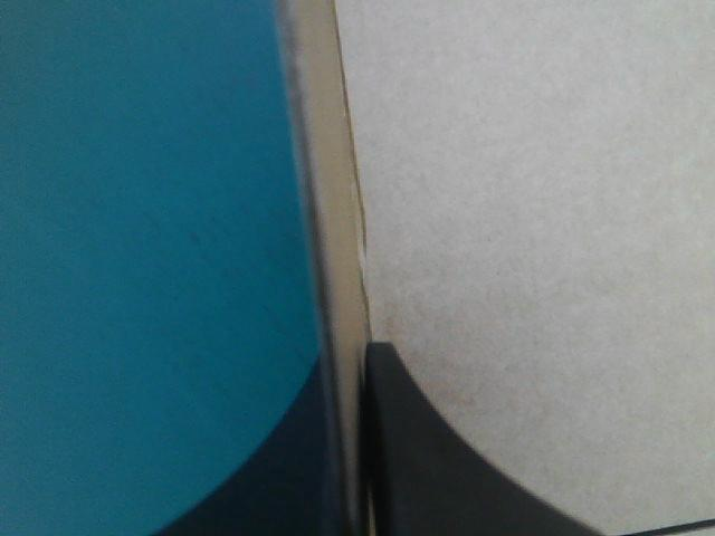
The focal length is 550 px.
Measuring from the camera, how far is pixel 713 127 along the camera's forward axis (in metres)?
0.184

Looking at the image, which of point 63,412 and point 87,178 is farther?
point 63,412

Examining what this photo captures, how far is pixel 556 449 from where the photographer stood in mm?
228

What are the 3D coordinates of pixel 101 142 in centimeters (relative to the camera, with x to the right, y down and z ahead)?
(-11.1, -4.4, 24.6)

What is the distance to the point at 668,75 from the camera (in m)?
0.183

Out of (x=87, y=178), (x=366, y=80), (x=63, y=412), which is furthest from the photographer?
(x=63, y=412)

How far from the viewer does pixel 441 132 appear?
0.678ft

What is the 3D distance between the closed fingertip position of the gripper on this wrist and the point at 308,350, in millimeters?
133

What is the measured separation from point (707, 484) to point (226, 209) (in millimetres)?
222

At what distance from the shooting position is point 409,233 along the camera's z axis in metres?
0.220

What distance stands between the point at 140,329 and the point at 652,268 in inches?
8.94

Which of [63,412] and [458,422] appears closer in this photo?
[458,422]

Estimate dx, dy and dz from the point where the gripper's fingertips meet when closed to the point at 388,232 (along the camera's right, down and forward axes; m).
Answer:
(0.013, -0.035, 0.103)

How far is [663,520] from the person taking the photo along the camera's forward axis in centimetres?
22.4

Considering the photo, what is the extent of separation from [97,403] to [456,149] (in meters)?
0.231

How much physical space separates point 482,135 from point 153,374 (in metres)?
0.197

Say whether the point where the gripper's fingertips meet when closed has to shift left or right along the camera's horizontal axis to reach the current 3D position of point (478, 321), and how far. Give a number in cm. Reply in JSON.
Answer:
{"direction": "right", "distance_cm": 4.9}

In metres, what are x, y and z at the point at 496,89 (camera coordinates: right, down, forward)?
(0.051, -0.054, 0.198)

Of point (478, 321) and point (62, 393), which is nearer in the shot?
point (478, 321)

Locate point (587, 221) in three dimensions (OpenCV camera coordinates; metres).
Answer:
(0.085, -0.007, 0.202)

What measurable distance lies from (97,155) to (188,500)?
7.37 inches

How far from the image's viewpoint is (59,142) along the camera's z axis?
0.252 metres

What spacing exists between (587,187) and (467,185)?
4.2 cm

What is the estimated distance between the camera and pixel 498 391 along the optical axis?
229 millimetres

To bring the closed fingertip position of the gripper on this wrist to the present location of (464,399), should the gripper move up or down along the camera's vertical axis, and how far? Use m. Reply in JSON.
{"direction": "down", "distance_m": 0.036}

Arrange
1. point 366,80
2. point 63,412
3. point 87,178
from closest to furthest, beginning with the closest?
point 366,80 < point 87,178 < point 63,412

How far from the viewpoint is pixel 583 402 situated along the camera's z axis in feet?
0.724
